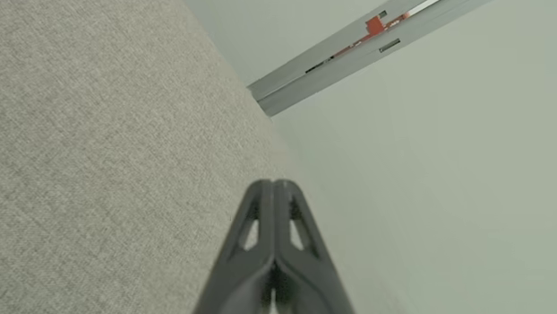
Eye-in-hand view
Which is closest to the camera between point <118, 194> and point <389, 67>?
point <118, 194>
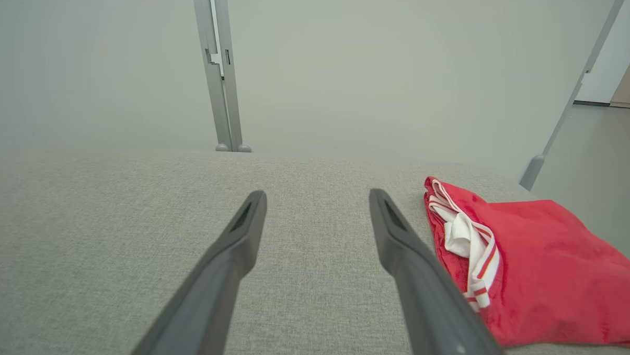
Which is closest to the camera between point <323, 52> and point <548, 208>?
point <548, 208>
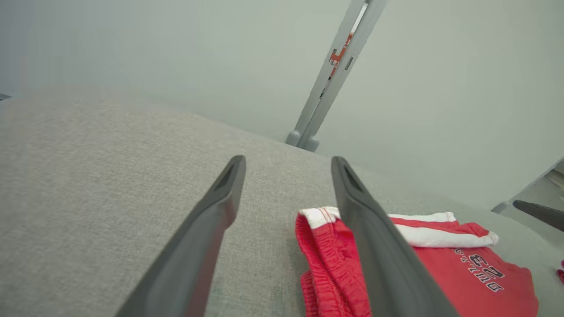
Which is closest to the camera between point <311, 199> and point <296, 163>?
point <311, 199>
